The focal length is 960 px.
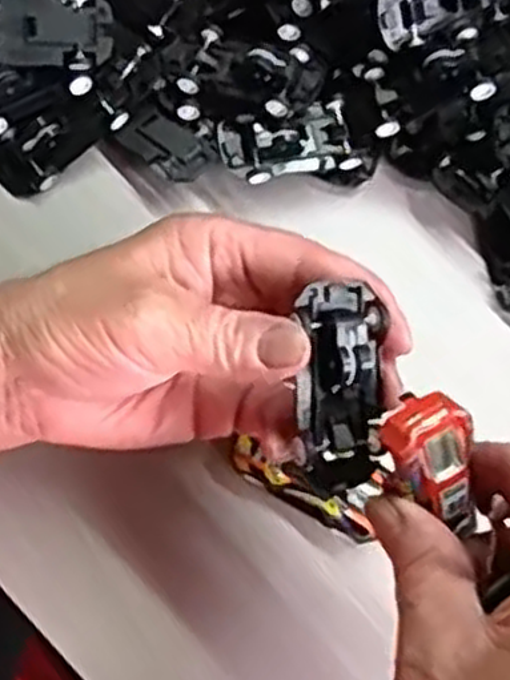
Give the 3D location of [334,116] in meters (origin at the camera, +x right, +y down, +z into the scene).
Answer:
(0.033, -0.094, 0.401)

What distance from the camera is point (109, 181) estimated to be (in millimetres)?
398

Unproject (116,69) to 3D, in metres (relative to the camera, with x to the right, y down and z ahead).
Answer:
(-0.058, -0.113, 0.392)

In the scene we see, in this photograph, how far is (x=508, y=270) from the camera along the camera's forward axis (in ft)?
1.333

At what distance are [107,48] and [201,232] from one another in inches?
4.58

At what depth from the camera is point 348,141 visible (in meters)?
0.397

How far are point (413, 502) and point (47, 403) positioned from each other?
0.390 ft

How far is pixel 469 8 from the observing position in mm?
388

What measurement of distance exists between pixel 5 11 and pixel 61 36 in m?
0.024

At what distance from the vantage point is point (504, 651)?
0.246 meters

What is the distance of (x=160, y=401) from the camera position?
0.323 meters

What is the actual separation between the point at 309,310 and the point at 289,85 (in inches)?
5.01

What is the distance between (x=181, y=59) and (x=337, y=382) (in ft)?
0.564

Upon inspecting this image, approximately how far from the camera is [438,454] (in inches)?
11.30

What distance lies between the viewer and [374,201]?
1.353 ft

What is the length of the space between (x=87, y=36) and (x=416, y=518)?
0.228 meters

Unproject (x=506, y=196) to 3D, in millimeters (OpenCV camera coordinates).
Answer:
(102, -59, 400)

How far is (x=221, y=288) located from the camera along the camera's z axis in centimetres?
31.6
